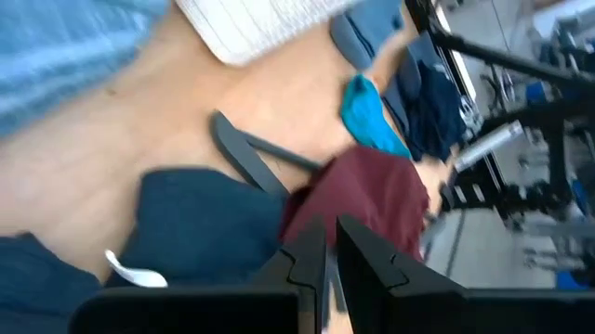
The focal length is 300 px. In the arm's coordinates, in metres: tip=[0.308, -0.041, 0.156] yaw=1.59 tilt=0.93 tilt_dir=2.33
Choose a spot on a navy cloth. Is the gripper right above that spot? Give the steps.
Navy cloth: pixel (205, 223)
Where the gripper would land: (173, 229)
Error right in the image ~ 0.023 m
Error up in the image ~ 0.005 m
Image right, in the arm's axes = (cos(yaw), sin(yaw)) = (cos(1.59), sin(1.59)) = (-0.019, 1.000)
Image up, in the arm's axes = (-sin(yaw), cos(yaw)) = (-1.000, -0.019)
Move = error right * image right + error up * image up = 0.023 * (-0.019, 1.000) + 0.005 * (-1.000, -0.019) = (-0.005, 0.023) m
Goal = tip + move = (0.308, -0.041) + (-0.005, 0.023) = (0.303, -0.018) m
Length of the move = sqrt((-0.005)**2 + 0.023**2) = 0.024 m
Lined up (within 0.02 m)? 0.024 >= 0.02, so no
